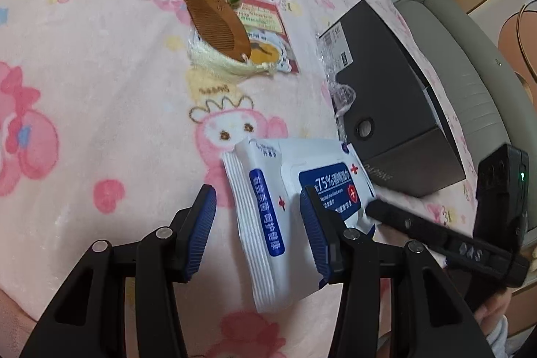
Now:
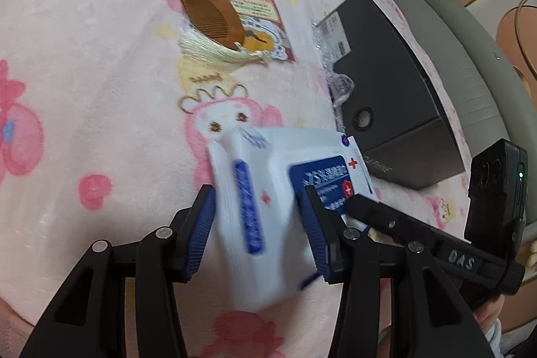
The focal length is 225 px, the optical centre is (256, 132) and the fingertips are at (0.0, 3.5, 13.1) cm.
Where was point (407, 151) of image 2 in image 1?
[407, 160]
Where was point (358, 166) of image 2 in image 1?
[359, 172]
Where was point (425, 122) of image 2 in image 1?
[424, 131]
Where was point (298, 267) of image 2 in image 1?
[304, 268]
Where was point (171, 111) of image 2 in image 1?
[182, 121]
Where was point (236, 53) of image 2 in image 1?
[242, 65]
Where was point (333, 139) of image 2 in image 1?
[336, 147]
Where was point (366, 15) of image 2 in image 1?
[368, 25]
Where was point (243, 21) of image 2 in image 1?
[249, 33]
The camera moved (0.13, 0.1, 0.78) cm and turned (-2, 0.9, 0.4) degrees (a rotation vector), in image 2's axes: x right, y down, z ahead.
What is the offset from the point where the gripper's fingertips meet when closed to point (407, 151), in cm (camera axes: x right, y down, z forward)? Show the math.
Same point in image 1: (407, 160)
Lens distortion: too large to triangulate
Estimated depth ≈ 19.7 cm
Right of the camera ≈ 15.8 cm
Down from the camera ≈ 2.0 cm
Offset = (right, down, depth) − fingertips = (15.8, 2.0, 19.7) − (0.0, 3.5, 13.1) = (15.8, -1.5, 6.6) cm
Between the fingers? no
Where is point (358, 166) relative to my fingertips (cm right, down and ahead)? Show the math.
Same point in image 1: (359, 172)
Lens distortion: small
Without the rotation = (359, 172) rotated by (2, -0.9, -0.4) degrees = (354, 163)
Disparity in x = 354 − 358 = -4 px, too small to triangulate
Estimated depth ≈ 17.5 cm
Right of the camera ≈ 8.7 cm
Down from the camera ≈ 2.8 cm
Offset = (right, down, depth) − fingertips = (8.7, 2.8, 17.5) − (0.0, 3.5, 13.1) = (8.7, -0.7, 4.4) cm
Between the fingers? no
